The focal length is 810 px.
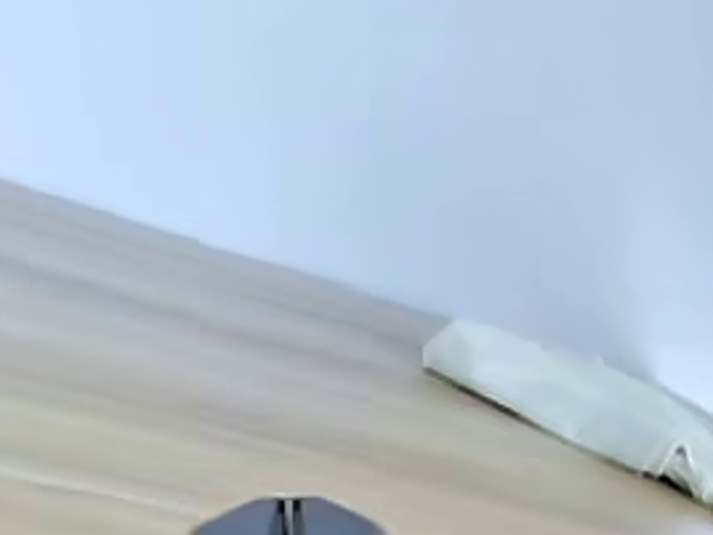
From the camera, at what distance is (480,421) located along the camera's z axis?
512 millimetres

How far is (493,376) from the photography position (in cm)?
56.7

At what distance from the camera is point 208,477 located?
0.293m

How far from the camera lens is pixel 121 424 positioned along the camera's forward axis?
309 millimetres

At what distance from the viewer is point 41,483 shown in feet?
0.801

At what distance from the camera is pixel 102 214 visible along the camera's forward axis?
0.652 meters

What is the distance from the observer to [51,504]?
23.4cm
